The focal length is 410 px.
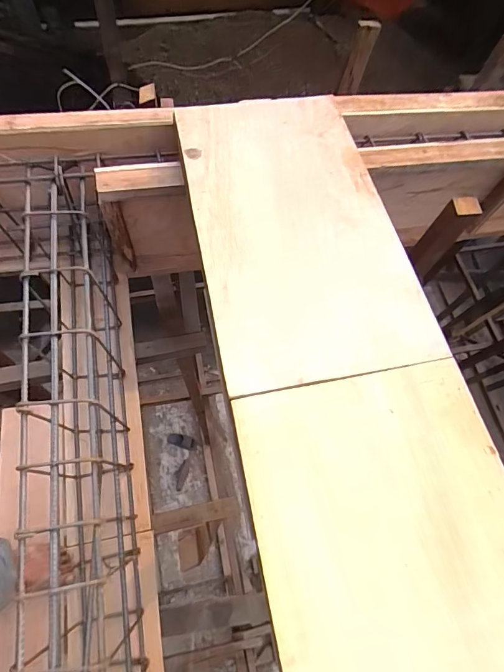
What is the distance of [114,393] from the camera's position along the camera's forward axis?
3.782ft

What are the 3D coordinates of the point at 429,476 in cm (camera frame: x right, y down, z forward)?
(28.2, 22.4, 64.4)

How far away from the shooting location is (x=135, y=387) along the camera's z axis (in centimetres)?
117.1

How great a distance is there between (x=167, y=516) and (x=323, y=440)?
2.084 feet

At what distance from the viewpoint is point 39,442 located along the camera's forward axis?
1166mm

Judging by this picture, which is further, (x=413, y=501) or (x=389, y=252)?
(x=389, y=252)

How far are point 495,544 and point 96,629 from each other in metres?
0.847

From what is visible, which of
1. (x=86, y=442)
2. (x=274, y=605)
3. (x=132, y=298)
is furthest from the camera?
(x=132, y=298)

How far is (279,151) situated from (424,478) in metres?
0.739

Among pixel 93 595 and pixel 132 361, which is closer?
pixel 93 595

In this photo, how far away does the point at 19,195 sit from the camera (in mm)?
1071

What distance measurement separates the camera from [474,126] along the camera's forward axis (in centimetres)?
117.0

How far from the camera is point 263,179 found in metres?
0.893

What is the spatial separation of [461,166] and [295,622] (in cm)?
114.7

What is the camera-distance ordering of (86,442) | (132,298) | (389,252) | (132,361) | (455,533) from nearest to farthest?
(455,533) < (389,252) < (86,442) < (132,361) < (132,298)

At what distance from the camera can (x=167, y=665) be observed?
1832 mm

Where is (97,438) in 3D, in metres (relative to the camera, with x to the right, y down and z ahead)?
(-0.411, 0.272, 1.077)

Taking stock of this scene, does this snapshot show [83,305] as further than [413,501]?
Yes

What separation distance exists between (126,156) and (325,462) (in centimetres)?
87.0

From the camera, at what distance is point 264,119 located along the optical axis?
3.145 ft

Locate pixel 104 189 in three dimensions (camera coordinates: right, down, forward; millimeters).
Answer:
(-337, -335, 928)

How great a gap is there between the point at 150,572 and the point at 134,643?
14.2cm

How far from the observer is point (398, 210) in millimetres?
1342
